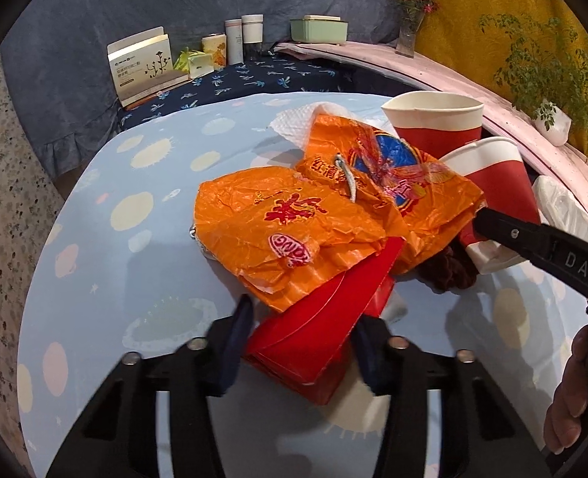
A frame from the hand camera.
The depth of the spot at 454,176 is 5.0 in.
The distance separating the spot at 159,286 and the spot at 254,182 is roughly 4.0 in.
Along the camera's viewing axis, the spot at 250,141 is 9.8 in out.
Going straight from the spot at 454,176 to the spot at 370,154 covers 2.8 in.
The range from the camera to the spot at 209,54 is 22.3 in.
